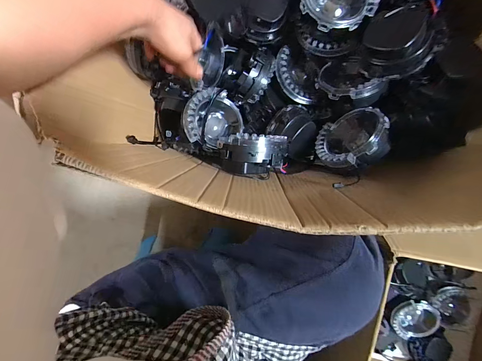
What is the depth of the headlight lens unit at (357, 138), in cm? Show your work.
Endpoints: (314, 143), (390, 143)
Real span ≈ 12.8 cm
Span in pixels = 390 − 314 = 76 px
Focal length ≈ 260 px
Distance = focal length × real span / span in pixels = 260 × 12.8 / 76 = 43.8 cm
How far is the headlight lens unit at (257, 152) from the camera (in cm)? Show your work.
Endpoints: (219, 151), (286, 154)
Real span ≈ 11.2 cm
Span in pixels = √((286 − 219)² + (154 − 151)²) = 67 px
Distance = focal length × real span / span in pixels = 260 × 11.2 / 67 = 43.5 cm
